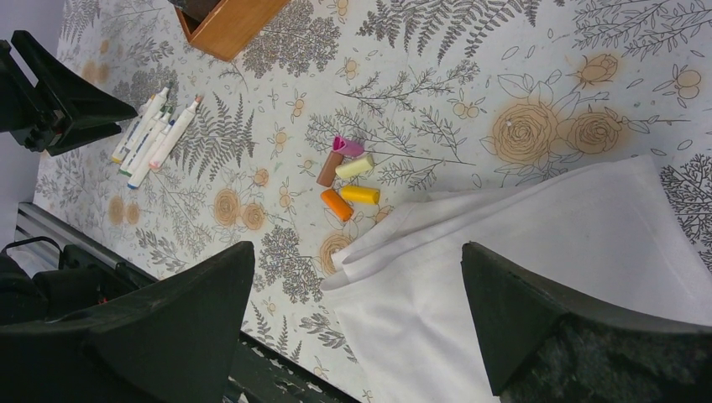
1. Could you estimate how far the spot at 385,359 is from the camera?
0.261 meters
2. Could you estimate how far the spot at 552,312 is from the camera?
0.079 meters
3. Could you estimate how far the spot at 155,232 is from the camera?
0.442 meters
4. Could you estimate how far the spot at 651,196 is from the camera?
0.190 meters
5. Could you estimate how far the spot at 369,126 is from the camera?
0.303 meters
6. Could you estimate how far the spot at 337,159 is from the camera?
0.306 meters
